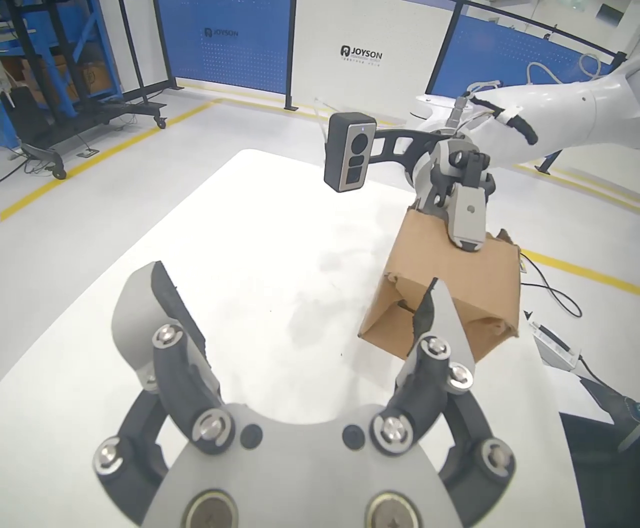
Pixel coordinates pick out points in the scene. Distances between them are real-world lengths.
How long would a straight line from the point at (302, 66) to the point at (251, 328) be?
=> 9.9 feet
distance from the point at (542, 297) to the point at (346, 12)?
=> 8.9 feet
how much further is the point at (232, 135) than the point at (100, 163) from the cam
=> 1.7 feet
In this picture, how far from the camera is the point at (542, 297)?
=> 4.0 feet
